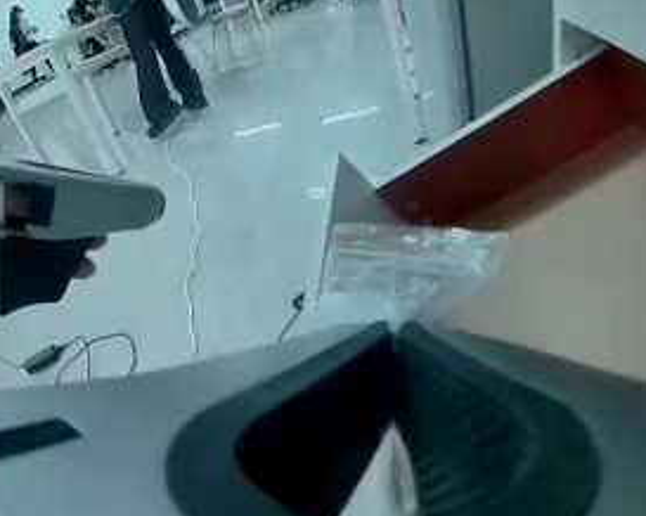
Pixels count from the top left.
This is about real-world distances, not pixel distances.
distance point [261, 226] to point [278, 235]: 10cm
point [169, 299] camera distance: 118cm
farthest of point [621, 342] and point [235, 218]: Point [235, 218]
camera depth of point [278, 235]: 122cm
point [261, 226] or point [252, 289] in front: Point [252, 289]
